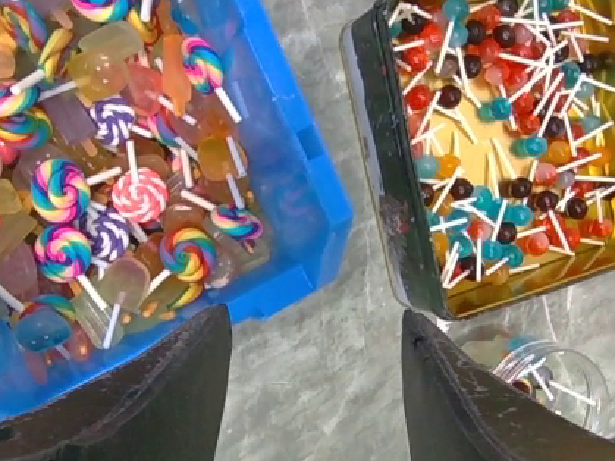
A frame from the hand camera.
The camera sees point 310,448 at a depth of 36 cm.
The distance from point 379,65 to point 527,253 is 16 cm.
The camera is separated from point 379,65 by 32 cm.
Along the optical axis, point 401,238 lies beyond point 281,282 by 5 cm.
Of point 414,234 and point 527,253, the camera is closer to point 414,234.
